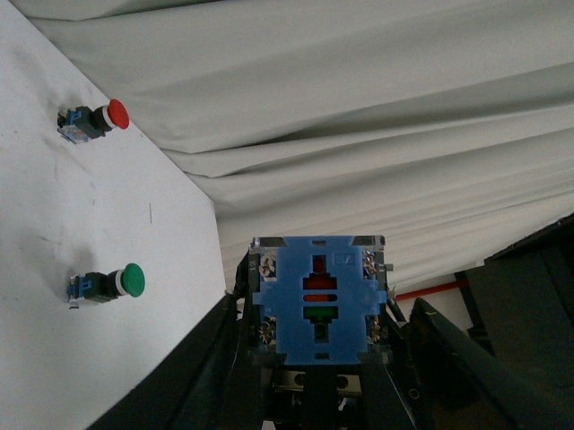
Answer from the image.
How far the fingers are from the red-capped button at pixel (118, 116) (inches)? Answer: The gap is 17.1in.
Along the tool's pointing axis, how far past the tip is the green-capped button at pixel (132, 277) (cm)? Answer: 22.9cm more.
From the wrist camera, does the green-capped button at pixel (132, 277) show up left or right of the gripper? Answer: Hmm, left.
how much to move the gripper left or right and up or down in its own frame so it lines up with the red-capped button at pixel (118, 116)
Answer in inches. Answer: Go 8.6in to the left and 1.6in down.
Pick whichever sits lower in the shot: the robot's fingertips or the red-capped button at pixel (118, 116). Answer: In the shot, the robot's fingertips appear lower than the red-capped button at pixel (118, 116).
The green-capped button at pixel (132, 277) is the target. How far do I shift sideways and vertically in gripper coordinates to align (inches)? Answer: Go 7.0in to the left and 7.1in down.
